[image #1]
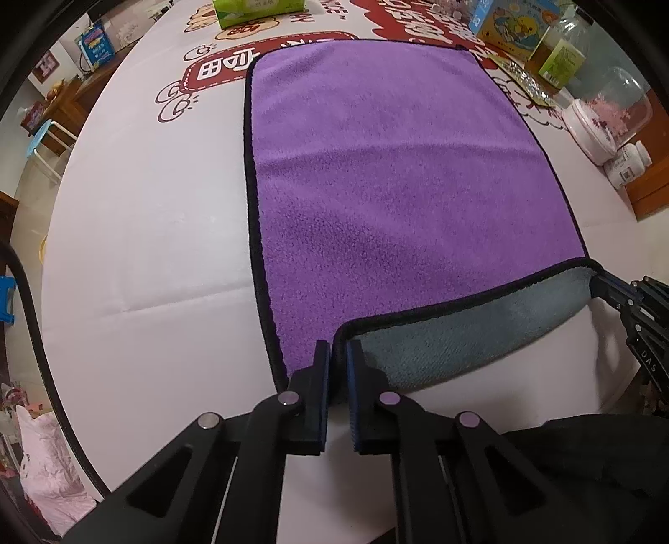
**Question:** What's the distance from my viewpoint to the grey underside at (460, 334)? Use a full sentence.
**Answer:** In this image, the depth of the grey underside at (460, 334) is roughly 13.8 centimetres.

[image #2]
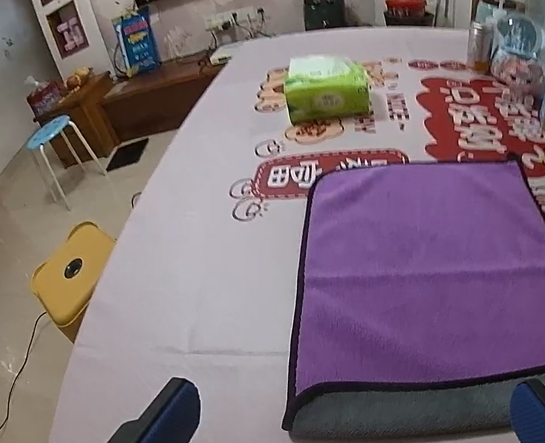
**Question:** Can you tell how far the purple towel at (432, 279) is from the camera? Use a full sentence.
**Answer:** The distance from the camera to the purple towel at (432, 279) is 34.2 centimetres.

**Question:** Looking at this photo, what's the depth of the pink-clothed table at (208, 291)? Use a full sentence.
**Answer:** The photo places the pink-clothed table at (208, 291) at a depth of 40.4 centimetres.

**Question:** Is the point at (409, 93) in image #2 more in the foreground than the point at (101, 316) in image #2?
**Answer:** no

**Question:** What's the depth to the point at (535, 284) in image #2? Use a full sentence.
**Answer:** The camera sees the point at (535, 284) in image #2 at a depth of 30.6 centimetres.

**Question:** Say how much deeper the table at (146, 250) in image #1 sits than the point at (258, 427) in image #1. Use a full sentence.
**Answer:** The table at (146, 250) in image #1 is more remote from the camera than the point at (258, 427) in image #1 by 8.9 centimetres.

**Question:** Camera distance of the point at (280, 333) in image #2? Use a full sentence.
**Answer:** The point at (280, 333) in image #2 is at a depth of 34.6 centimetres.

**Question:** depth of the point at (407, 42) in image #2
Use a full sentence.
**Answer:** Seen from the camera, the point at (407, 42) in image #2 lies at a depth of 83.0 centimetres.

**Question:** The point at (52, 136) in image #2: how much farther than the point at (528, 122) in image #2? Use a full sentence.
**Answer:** How much farther the point at (52, 136) in image #2 is than the point at (528, 122) in image #2 from the camera: 132.9 centimetres.

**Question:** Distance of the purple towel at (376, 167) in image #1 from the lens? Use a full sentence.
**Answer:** In camera coordinates, the purple towel at (376, 167) in image #1 has a depth of 16.3 centimetres.

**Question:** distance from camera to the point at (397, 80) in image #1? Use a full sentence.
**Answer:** Looking through the camera, the point at (397, 80) in image #1 is about 18.3 centimetres away.

